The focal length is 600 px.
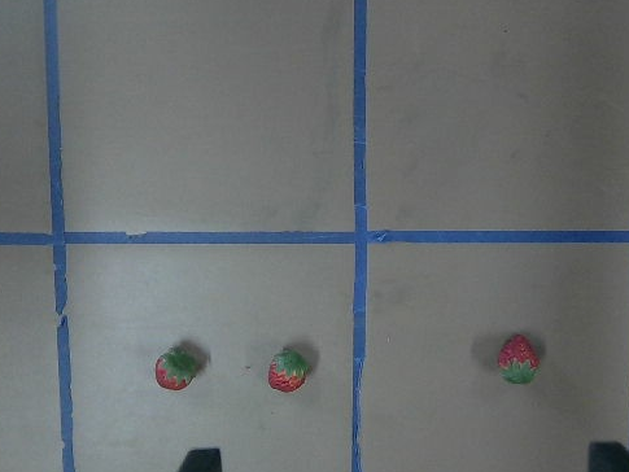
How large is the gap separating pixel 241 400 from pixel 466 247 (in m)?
0.226

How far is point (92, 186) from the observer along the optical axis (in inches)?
19.50

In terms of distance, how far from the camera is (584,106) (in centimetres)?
47.0

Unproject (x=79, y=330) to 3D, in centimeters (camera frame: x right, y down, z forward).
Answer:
(-19.2, 7.7, 50.8)

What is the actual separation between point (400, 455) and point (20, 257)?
0.353 metres

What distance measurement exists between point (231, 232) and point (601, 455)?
388 mm

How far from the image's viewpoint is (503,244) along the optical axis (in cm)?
48.4

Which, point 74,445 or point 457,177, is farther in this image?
point 74,445

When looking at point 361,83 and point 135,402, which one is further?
point 135,402

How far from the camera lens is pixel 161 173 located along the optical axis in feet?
1.614

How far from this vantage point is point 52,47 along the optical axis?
48.6 centimetres

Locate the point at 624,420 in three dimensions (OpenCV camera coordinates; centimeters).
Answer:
(26.3, 15.7, 49.3)

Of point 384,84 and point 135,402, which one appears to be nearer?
point 384,84

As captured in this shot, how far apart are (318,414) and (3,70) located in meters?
0.373

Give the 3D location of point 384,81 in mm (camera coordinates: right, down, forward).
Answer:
(56, -123, 476)

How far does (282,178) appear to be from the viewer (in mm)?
488

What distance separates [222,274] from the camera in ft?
1.634

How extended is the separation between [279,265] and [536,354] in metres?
0.227

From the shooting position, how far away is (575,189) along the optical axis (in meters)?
0.477

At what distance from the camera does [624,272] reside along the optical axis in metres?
0.481

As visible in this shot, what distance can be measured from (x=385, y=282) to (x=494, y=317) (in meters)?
0.096
